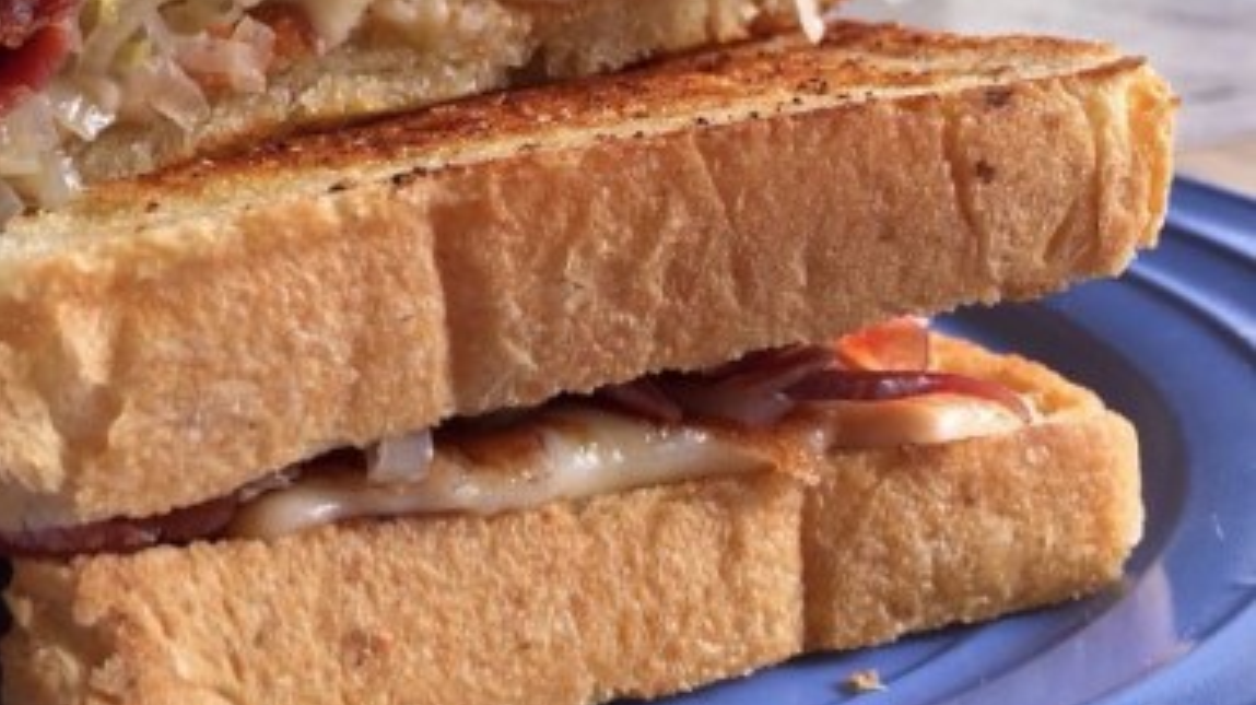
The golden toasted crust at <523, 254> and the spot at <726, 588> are 35 mm apart.
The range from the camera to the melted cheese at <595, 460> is 280 mm.
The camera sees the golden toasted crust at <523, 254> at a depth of 275 mm.
